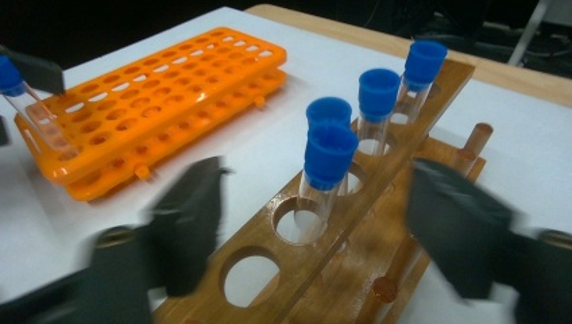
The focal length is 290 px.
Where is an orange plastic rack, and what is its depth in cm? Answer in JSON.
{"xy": [146, 108], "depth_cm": 25.7}
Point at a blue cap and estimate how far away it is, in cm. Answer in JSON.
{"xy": [379, 80], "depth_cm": 12.0}
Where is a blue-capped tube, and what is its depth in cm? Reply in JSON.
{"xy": [428, 51], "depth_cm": 13.4}
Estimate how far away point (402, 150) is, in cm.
14.5
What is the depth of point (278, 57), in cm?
30.8
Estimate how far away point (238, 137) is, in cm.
29.4
